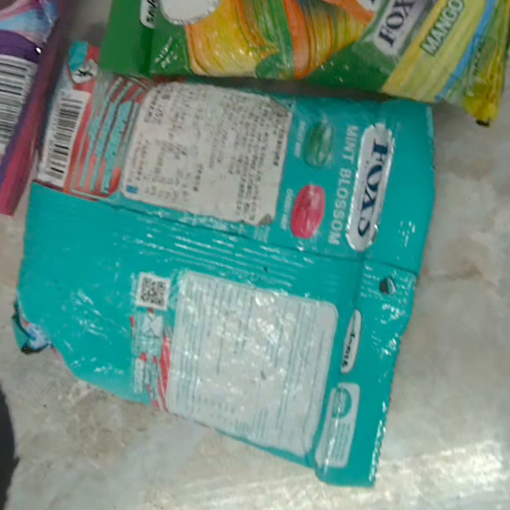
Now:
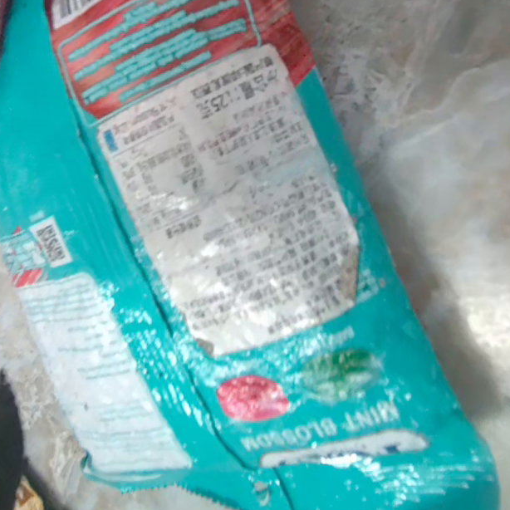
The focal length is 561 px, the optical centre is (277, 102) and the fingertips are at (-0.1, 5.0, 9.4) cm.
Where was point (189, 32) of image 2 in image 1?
[121, 105]
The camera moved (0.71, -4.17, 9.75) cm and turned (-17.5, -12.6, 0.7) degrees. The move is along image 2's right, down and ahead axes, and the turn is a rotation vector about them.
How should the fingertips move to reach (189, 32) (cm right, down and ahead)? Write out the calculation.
Match in image 1: (121, 105)
Lens distortion: small, but non-square pixels can throw off triangulation
Estimated depth ≈ 12.4 cm
Right of the camera = (x - centre x) · depth / focal length = (189 - 277) · 12.4 / 561 = -1.9 cm
Down from the camera = (y - centre y) · depth / focal length = (32 - 102) · 12.4 / 561 = -1.5 cm
Offset = (right, down, depth) - fingertips = (-1.9, -1.5, 12.4) - (-0.1, 5.0, 9.4) = (-1.8, -6.5, 3.0) cm
Between the fingers? no
